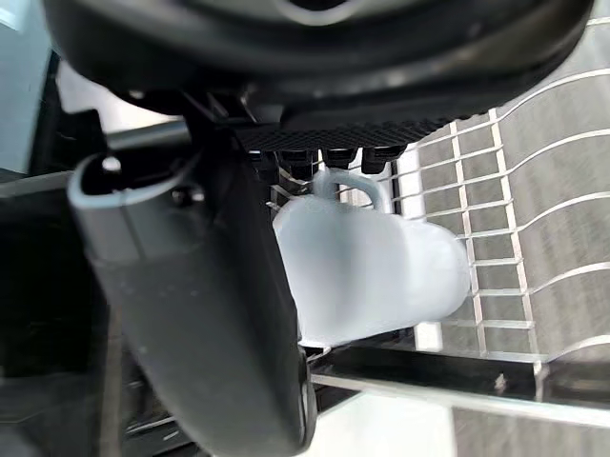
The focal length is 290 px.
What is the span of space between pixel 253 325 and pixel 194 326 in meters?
0.012

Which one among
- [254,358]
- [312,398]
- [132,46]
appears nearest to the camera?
[132,46]

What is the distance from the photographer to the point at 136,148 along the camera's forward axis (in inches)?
1.99

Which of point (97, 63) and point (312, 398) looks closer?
point (97, 63)

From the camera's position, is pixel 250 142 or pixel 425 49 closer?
pixel 425 49

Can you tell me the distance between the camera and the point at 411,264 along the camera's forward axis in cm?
16.9

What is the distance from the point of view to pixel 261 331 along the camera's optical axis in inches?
2.51

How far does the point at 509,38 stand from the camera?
4.3 cm

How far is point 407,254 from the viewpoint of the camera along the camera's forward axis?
0.548 feet

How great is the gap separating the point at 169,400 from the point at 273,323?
0.090 ft

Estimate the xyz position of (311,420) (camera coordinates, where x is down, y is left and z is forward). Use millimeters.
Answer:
(59, 0, 91)

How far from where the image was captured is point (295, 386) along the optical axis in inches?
3.15

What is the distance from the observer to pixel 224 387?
2.50 inches

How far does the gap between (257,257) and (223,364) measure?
0.023 meters

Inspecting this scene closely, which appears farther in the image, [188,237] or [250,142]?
[250,142]

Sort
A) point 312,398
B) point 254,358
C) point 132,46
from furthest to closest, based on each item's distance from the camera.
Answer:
point 312,398 → point 254,358 → point 132,46

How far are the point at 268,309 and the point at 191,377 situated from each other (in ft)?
0.067

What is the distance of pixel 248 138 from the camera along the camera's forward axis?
74 mm

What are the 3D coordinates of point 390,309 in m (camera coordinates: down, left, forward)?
(0.042, -0.044, 0.157)

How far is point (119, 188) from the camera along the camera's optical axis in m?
0.049

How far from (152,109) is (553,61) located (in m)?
0.070

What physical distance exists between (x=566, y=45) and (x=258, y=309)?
0.239 feet

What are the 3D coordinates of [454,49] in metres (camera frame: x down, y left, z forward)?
(-0.028, -0.022, 0.044)
